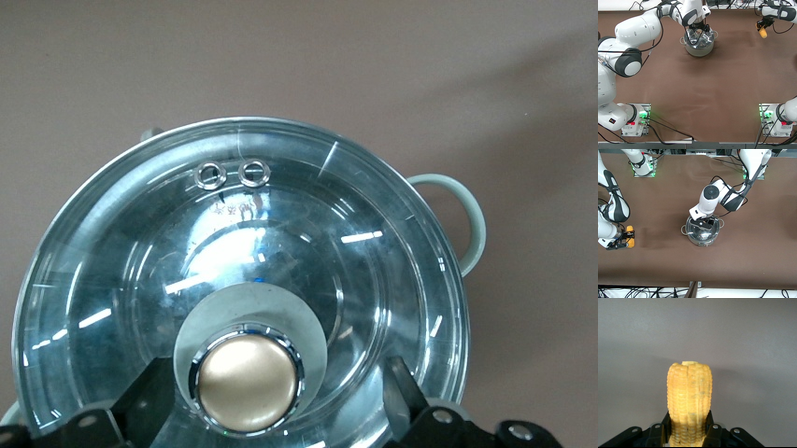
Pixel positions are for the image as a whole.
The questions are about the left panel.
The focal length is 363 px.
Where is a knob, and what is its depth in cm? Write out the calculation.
Position in the image: (247, 382)
Edge pixels: (204, 407), (292, 358)
Size in pixels = √((292 − 204)² + (407 − 358)²) = 101 px
Actual size ≈ 3.8 cm
Depth = focal length × actual size / size in pixels = 363 × 3.8 / 101 = 13.7 cm
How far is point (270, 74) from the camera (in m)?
0.328
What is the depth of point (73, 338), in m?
0.200
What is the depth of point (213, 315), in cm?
15.6
